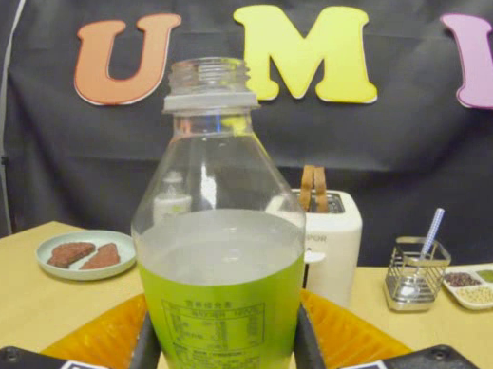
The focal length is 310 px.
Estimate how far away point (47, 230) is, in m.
0.72
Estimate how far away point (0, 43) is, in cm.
73.4
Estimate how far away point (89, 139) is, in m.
0.75
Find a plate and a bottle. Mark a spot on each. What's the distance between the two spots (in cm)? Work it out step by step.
Plate: at (101, 237), depth ≈ 64.7 cm
Bottle: at (218, 251), depth ≈ 9.4 cm
Gap across the image ≈ 32.8 cm
Depth gap = 64.7 − 9.4 = 55.3 cm
Total distance = √(gap across the image² + depth gap²) = √(32.8² + 55.3²) = 64.3 cm
